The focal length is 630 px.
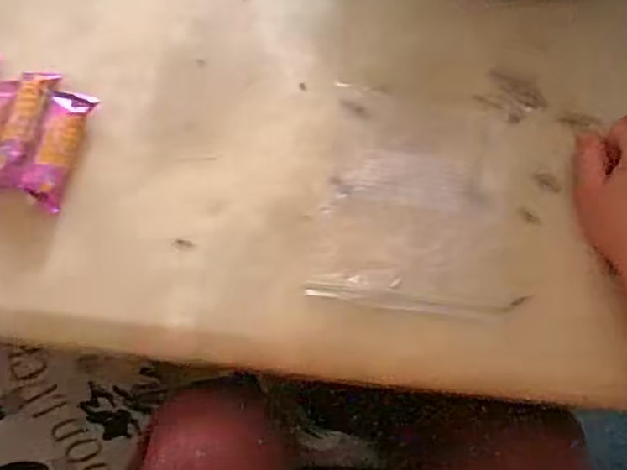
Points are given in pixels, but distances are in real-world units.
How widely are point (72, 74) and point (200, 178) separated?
0.121 meters

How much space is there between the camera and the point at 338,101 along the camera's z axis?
0.463m

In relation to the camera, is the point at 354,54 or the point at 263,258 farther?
the point at 354,54

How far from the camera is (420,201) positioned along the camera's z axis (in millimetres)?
440

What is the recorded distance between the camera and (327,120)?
460 millimetres

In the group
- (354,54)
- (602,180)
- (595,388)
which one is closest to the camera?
(595,388)

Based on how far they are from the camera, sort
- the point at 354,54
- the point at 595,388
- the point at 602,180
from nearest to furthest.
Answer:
the point at 595,388 < the point at 602,180 < the point at 354,54

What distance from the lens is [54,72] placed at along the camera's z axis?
45.2 centimetres

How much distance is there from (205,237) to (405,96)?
181 mm

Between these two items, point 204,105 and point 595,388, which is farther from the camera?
point 204,105

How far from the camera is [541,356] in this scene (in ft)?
1.312

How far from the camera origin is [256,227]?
436mm

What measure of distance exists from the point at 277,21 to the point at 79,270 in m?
0.235

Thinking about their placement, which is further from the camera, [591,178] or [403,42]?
[403,42]

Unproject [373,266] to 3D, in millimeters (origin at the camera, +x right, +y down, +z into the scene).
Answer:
(40, 21, 425)

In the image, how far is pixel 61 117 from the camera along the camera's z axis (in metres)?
0.444

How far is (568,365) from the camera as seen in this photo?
15.45 inches

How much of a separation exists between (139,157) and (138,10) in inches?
4.52

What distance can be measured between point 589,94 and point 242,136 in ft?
0.848

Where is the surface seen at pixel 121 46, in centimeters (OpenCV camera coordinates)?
(-14.3, -14.0, 46.6)

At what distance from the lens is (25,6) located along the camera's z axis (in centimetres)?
45.8

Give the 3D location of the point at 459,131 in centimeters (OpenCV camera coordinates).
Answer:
(10.7, -7.6, 45.7)

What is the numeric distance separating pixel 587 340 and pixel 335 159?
0.205m
